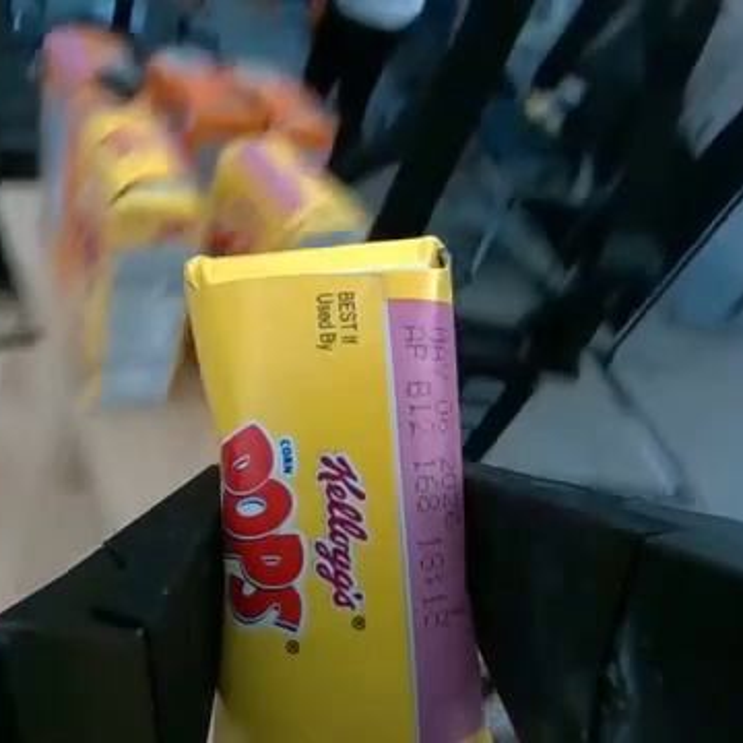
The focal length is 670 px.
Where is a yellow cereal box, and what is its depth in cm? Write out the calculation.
Location: (322, 322)
Opposite edges: (223, 506), (460, 489)
Apparent size = √((460 - 223)² + (506 - 489)²) = 238 px
Real size ≈ 3.3 cm
Depth = focal length × real size / apparent size = 670 × 3.3 / 238 = 9.3 cm
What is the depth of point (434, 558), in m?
0.090
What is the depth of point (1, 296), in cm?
59.7
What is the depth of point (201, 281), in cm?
9.3
